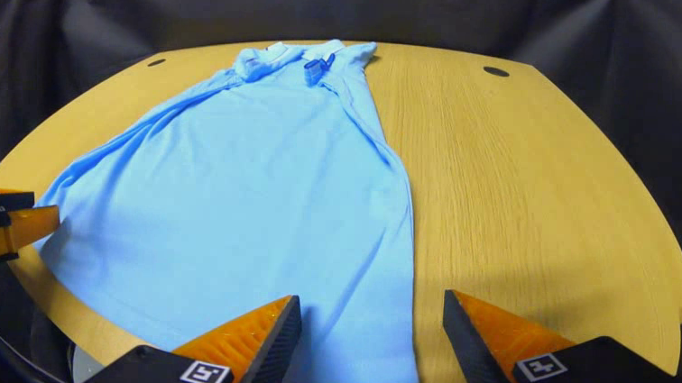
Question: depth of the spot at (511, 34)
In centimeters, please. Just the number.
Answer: 53

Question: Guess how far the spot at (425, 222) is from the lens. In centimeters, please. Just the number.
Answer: 21

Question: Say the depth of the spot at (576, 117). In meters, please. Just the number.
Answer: 0.35

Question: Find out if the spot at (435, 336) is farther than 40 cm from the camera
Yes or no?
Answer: no

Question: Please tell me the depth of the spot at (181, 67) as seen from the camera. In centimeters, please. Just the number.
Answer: 54

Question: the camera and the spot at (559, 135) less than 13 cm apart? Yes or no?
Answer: no

